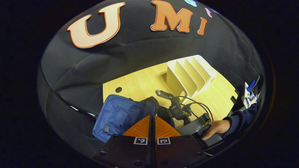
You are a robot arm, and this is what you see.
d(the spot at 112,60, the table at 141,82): 0.295 m.
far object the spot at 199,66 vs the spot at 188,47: The spot at 188,47.
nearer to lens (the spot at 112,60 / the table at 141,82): The spot at 112,60.
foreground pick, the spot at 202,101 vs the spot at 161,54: The spot at 202,101.
